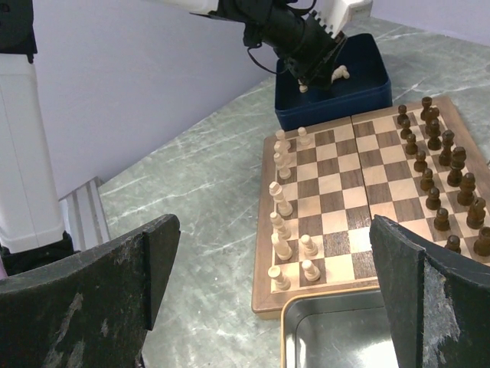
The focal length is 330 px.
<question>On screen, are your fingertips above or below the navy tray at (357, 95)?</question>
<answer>In the photo, the fingertips are below the navy tray at (357, 95).</answer>
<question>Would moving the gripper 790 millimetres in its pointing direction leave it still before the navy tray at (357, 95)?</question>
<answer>No.</answer>
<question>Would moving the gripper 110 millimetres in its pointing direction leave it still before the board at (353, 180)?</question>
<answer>Yes.</answer>
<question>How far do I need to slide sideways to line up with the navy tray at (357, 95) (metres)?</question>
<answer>Probably 0.112 metres to the right.</answer>
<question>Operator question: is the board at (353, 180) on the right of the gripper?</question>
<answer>Yes.</answer>
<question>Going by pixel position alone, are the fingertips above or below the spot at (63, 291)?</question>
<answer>In the shot, the fingertips are above the spot at (63, 291).</answer>
